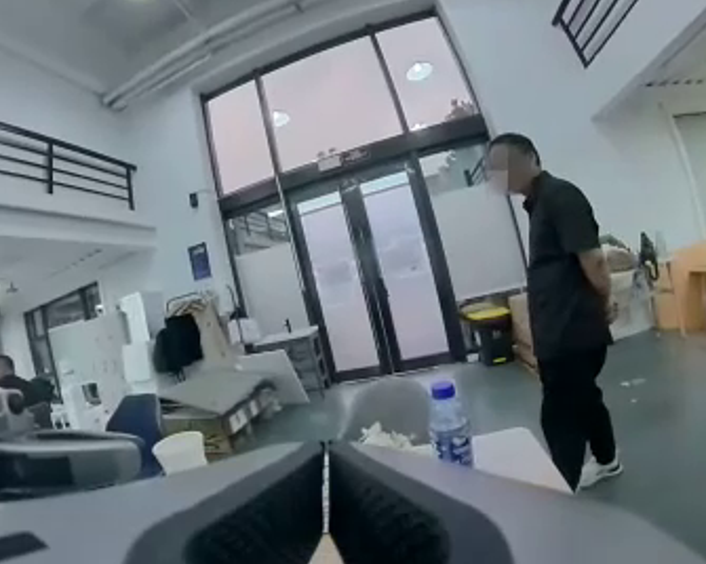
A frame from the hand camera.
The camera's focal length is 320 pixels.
(1) At what distance from the camera does the surface at x=599, y=131 appear? No need to be exact.
Solution: 295 centimeters
(2) is the surface at x=129, y=110 further away than 280 centimeters from cam
Solution: yes
(3) Distance of the surface at x=536, y=112 from the lens? No need to be exact.
Solution: 310 centimeters
(4) How far away does the surface at x=515, y=99 sit from the point where this was shot? No need to be exact.
Solution: 315 centimeters
(5) In this picture, how far from the camera is the surface at x=334, y=205? No need to be exact.
Solution: 385 centimeters
(6) What is the distance between the surface at x=536, y=112 and the surface at x=129, y=110, measured point to point? No need to be exact.
Solution: 579 centimeters
